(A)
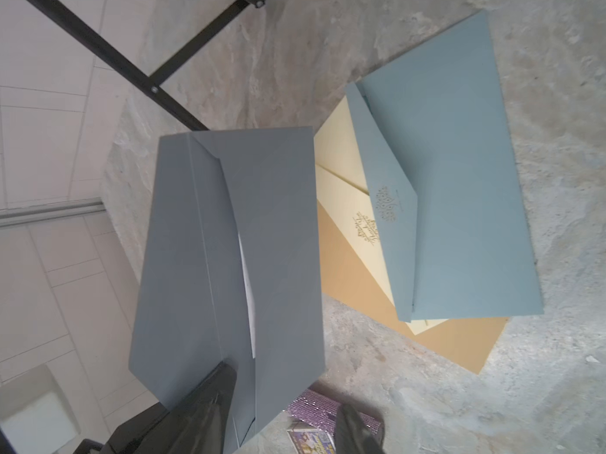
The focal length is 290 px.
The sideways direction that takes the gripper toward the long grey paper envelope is right.
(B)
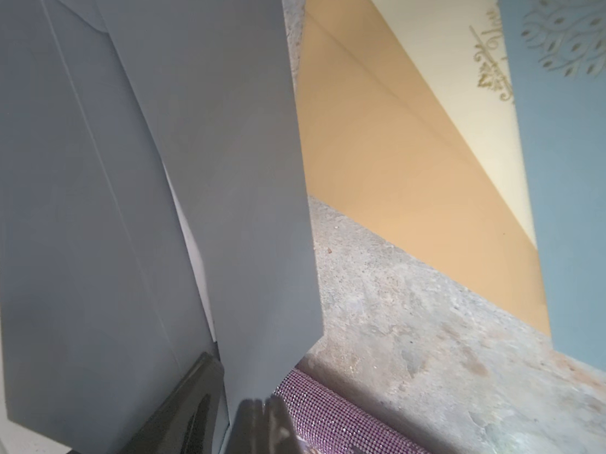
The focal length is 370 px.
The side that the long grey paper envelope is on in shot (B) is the left.
